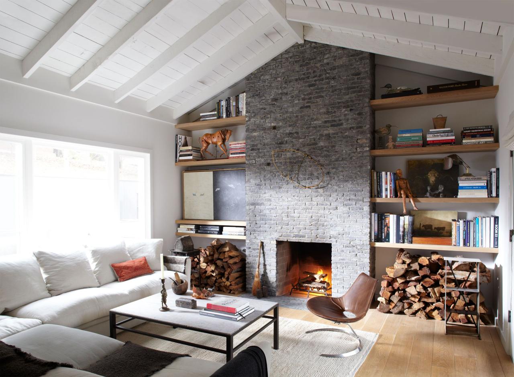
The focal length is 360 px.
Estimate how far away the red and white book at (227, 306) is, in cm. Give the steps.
Opposite edges: (206, 304), (248, 306)
Real span ≈ 36.4 cm
Apparent span = √((248 − 206)² + (306 − 304)²) = 42 px
Depth = focal length × real span ÷ apparent span = 360 × 36.4 ÷ 42 = 312.0 cm
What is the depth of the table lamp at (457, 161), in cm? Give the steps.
Opposite edges: (443, 164), (473, 175)
Real span ≈ 36.5 cm
Apparent span = √((473 − 443)² + (175 − 164)²) = 32 px
Depth = focal length × real span ÷ apparent span = 360 × 36.5 ÷ 32 = 410.6 cm
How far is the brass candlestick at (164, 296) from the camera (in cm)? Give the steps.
Opposite edges: (165, 278), (164, 311)
Real span ≈ 28.2 cm
Apparent span = √((165 − 164)² + (311 − 278)²) = 33 px
Depth = focal length × real span ÷ apparent span = 360 × 28.2 ÷ 33 = 307.6 cm
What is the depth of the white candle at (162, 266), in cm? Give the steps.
Opposite edges: (161, 253), (162, 279)
Real span ≈ 22.6 cm
Apparent span = √((162 − 161)² + (279 − 253)²) = 26 px
Depth = focal length × real span ÷ apparent span = 360 × 22.6 ÷ 26 = 312.9 cm
